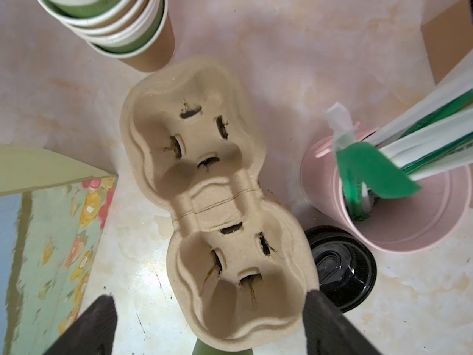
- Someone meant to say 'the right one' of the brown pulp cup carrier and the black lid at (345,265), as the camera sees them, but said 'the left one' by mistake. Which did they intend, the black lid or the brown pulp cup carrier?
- The black lid.
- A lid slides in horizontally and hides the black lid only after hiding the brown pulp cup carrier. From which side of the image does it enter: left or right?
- Left.
